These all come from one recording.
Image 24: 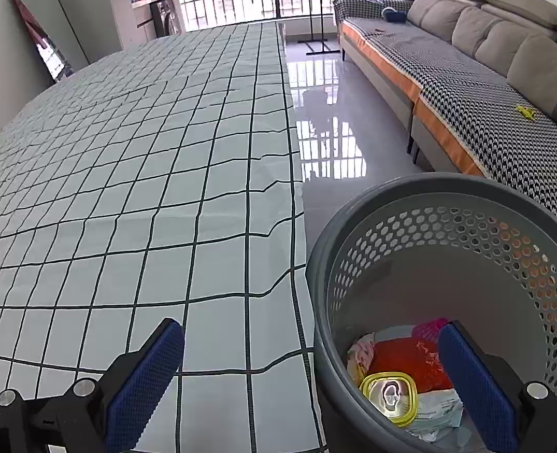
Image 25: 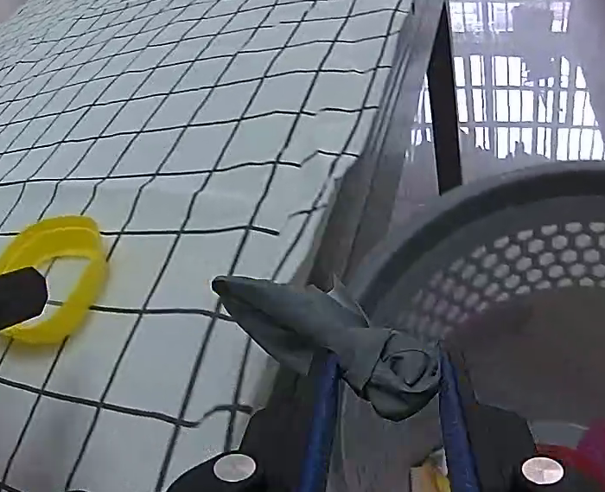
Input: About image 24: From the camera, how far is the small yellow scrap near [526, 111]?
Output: From where the picture was taken, the small yellow scrap near [526, 111] is about 871 mm away.
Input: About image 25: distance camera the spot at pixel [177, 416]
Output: Measured from the camera, the spot at pixel [177, 416] is 186 mm away.
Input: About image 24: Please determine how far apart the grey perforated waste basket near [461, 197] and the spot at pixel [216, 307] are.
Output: As the crow flies, the grey perforated waste basket near [461, 197] to the spot at pixel [216, 307] is 254 mm.
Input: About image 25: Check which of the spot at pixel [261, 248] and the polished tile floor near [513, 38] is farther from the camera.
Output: Between the spot at pixel [261, 248] and the polished tile floor near [513, 38], the one lying at greater depth is the polished tile floor near [513, 38].
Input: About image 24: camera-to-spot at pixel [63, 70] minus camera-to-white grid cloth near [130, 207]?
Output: The additional distance from the camera to the spot at pixel [63, 70], beyond the white grid cloth near [130, 207], is 1411 mm.
